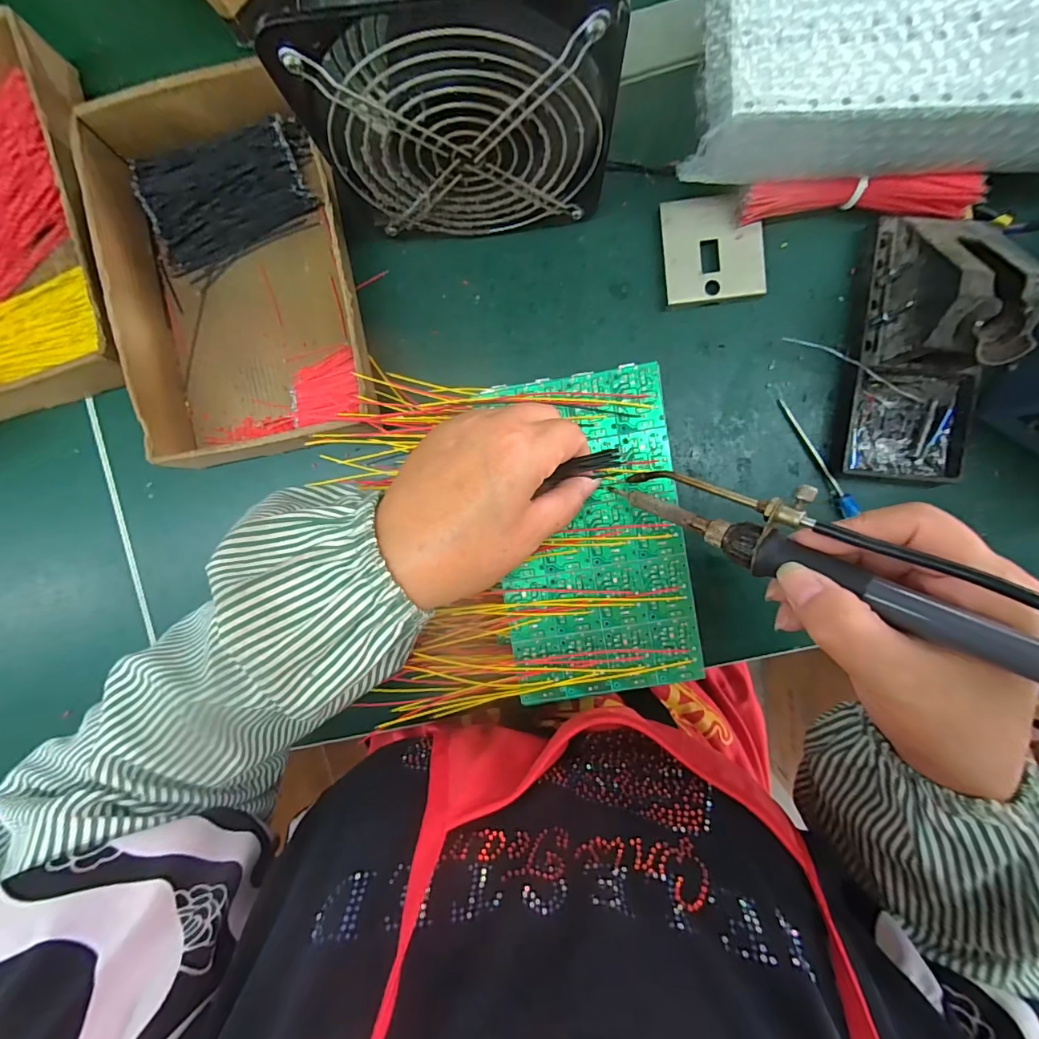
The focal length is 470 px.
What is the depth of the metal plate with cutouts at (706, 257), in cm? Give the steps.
Edge pixels: (711, 195), (711, 303)
Actual span ≈ 7.0 cm
Apparent span = 303 - 195 = 108 px
Depth = focal length · actual span / apparent span = 470 · 7.0 / 108 = 30.5 cm
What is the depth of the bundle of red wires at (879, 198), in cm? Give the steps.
Edge pixels: (741, 201), (984, 195)
Actual span ≈ 14.7 cm
Apparent span = √((984 - 741)² + (201 - 195)²) = 243 px
Depth = focal length · actual span / apparent span = 470 · 14.7 / 243 = 28.4 cm
